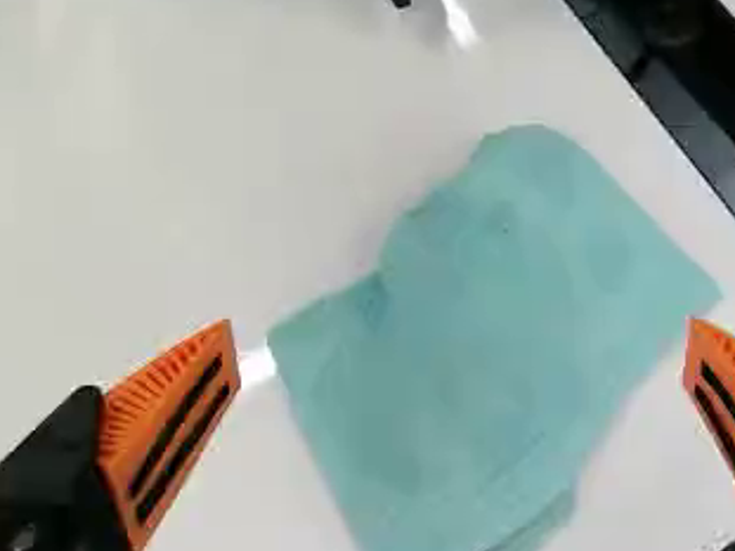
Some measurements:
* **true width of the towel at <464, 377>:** 15.8 cm.
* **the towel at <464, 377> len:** 22.8 cm.
